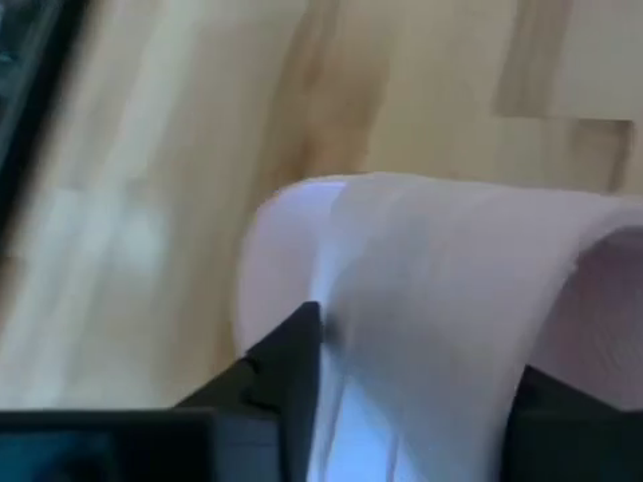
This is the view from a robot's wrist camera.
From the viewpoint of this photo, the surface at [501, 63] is 173mm away.
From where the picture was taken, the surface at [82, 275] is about 280mm away.
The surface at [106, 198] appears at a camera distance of 291mm.
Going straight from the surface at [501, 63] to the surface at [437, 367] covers 144mm.
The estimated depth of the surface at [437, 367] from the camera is 78mm.
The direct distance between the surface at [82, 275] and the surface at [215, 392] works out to 259mm.
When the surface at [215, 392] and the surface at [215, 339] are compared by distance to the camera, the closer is the surface at [215, 392].
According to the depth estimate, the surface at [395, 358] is 86mm from the camera.
